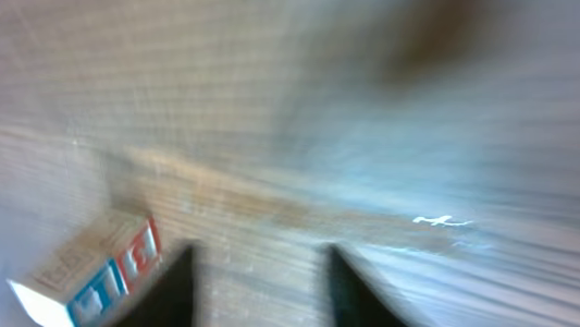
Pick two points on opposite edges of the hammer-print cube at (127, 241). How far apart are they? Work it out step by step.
True span ≈ 4.0 cm
Edges: (104, 215), (151, 268)
Span in the image = √((151 - 104)² + (268 - 215)²) = 71 px
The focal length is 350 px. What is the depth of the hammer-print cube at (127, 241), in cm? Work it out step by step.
Depth = focal length · true span / span in the image = 350 · 4.0 / 71 = 19.7 cm
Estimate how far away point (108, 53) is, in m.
0.152
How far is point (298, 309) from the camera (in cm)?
18.6
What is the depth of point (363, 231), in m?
0.145
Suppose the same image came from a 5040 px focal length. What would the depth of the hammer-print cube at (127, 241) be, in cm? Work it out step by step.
Depth = focal length · true span / span in the image = 5040 · 4.0 / 71 = 283.9 cm
